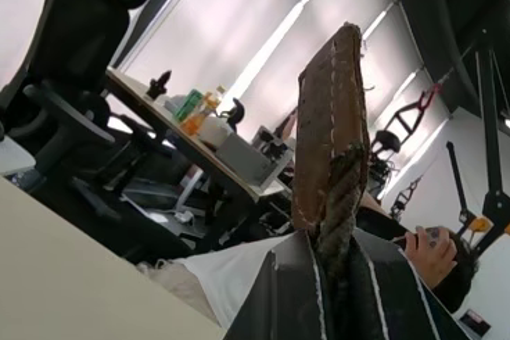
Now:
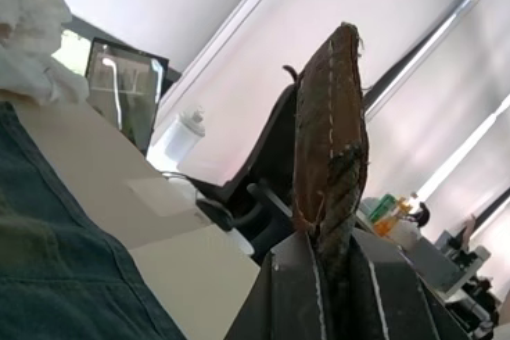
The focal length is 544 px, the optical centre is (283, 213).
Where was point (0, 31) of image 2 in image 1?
out of view
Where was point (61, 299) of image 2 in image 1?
out of view
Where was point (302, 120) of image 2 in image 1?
on the gripper
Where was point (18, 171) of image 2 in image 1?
out of view
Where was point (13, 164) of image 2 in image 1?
out of view
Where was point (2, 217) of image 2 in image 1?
out of view
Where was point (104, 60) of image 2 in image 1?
out of view
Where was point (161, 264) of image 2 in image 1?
out of view
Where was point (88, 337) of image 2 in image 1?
out of view
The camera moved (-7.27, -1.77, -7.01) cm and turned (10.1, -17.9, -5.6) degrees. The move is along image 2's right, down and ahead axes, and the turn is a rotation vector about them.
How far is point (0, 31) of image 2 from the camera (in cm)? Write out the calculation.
Match in image 1: out of view, so can't triangulate
Depth ~ 47.8 cm
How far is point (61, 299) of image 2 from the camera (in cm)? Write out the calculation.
Match in image 1: out of view, so can't triangulate
Depth ~ 33.2 cm
